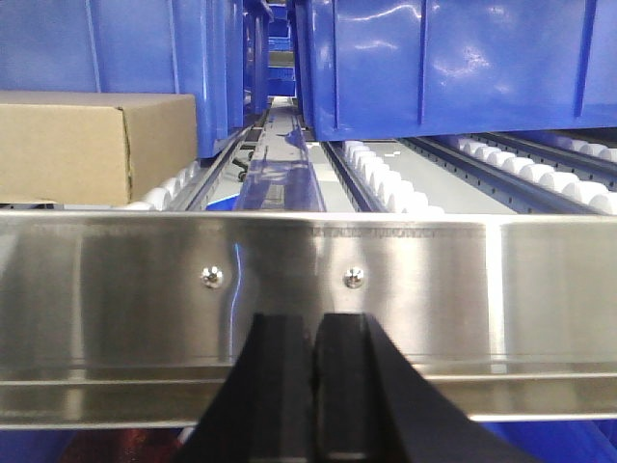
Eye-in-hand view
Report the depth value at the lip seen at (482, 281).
Around 19.7 cm.
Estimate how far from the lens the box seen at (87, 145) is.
Somewhere near 25.9 cm.
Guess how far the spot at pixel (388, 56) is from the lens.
Maybe 54.3 cm.
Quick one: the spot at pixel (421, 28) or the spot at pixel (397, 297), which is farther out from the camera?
The spot at pixel (421, 28), it's more distant.
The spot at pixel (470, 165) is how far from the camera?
52.7 cm, roughly.
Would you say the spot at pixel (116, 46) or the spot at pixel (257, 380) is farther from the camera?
That's the spot at pixel (116, 46).
